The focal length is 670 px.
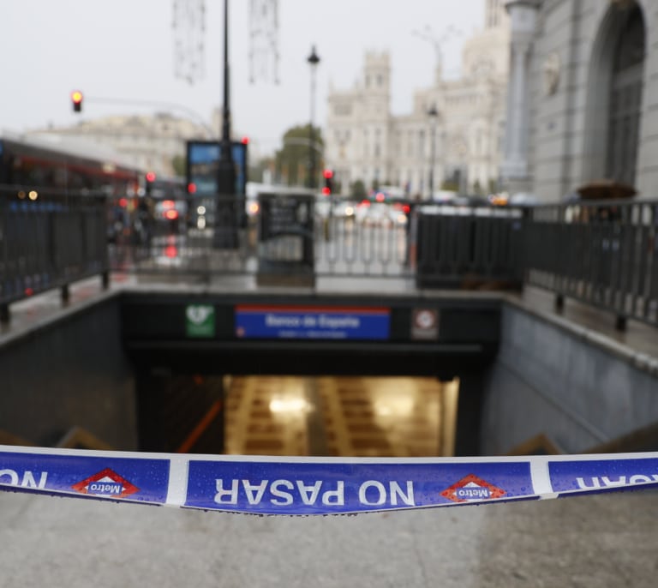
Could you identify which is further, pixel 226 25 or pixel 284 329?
pixel 226 25

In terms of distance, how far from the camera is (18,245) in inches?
242

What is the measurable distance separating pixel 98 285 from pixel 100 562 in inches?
248

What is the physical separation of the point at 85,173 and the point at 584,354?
68.6ft

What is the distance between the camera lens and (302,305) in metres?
8.85

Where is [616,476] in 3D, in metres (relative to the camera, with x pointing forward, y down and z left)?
(2.09, 0.57, -0.90)

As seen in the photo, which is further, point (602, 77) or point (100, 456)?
point (602, 77)

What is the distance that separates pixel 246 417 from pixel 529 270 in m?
8.18

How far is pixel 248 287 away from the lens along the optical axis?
9.24 metres

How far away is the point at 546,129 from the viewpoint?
60.3 feet

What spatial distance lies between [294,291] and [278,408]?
22.6ft

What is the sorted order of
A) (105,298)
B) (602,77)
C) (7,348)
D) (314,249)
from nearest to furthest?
(7,348) → (105,298) → (314,249) → (602,77)

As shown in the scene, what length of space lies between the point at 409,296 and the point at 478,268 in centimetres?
125

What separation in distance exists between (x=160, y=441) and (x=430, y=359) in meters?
4.12

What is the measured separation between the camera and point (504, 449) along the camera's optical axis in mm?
8688

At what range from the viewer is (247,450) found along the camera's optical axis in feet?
41.9

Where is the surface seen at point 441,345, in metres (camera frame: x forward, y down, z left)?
(9.13, 0.70, -1.55)

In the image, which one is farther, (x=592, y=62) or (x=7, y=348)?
(x=592, y=62)

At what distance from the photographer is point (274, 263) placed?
1102 centimetres

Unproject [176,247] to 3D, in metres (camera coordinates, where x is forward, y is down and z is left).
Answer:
(10.59, -0.74, 2.44)

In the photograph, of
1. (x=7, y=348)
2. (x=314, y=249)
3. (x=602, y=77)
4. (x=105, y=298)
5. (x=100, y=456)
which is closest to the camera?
(x=100, y=456)

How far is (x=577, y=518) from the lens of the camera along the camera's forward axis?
3740mm

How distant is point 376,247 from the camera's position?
20.1 metres
